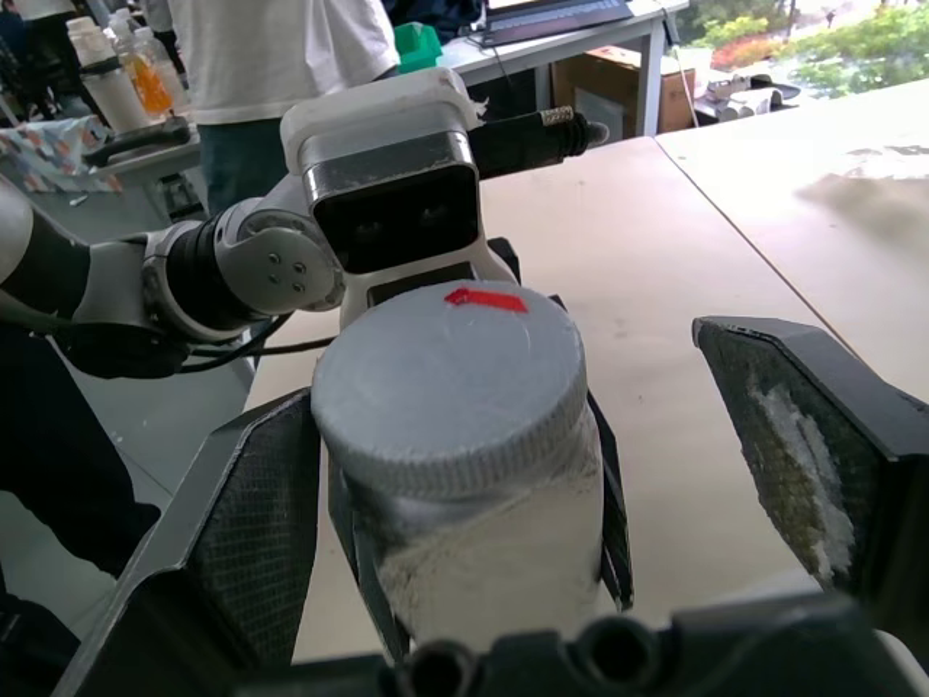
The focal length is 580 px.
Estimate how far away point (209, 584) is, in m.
0.062
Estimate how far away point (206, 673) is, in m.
0.064
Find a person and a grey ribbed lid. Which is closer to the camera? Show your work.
Person: at (291, 57), depth ≈ 91.3 cm
Grey ribbed lid: at (446, 391), depth ≈ 8.9 cm
Depths: 8.9 < 91.3
Closer to the camera: grey ribbed lid
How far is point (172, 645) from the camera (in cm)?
6.0
